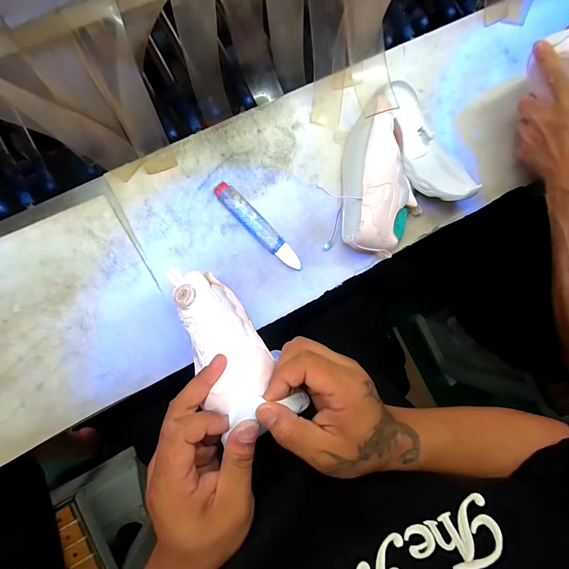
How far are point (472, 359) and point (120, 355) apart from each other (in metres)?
1.047

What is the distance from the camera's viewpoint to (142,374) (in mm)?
429

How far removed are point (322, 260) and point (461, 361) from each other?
89.9cm

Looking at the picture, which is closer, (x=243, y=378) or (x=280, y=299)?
(x=243, y=378)

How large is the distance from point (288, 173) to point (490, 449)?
1.362ft

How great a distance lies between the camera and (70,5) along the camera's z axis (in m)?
0.261

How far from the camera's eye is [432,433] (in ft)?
0.938

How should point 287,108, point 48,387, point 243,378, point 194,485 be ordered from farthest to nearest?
1. point 287,108
2. point 48,387
3. point 243,378
4. point 194,485

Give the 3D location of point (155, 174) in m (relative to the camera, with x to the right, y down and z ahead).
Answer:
(-0.187, -0.158, 0.458)

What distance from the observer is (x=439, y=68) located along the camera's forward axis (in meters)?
0.515

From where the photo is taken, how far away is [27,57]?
0.280 metres

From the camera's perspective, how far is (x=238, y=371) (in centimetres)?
27.5

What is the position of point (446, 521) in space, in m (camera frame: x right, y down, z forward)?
(0.116, 0.169, 0.226)

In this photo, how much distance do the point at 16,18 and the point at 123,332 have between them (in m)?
0.330

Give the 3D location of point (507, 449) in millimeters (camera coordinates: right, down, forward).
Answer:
(216, 160, 308)

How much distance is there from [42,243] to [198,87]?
0.341m

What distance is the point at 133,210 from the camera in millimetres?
449

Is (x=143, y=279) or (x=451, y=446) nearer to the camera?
(x=451, y=446)

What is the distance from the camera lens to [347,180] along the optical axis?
0.459m

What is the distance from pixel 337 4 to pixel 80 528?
963 mm

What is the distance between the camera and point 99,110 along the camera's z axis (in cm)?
37.7

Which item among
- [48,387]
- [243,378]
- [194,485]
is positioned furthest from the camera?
[48,387]
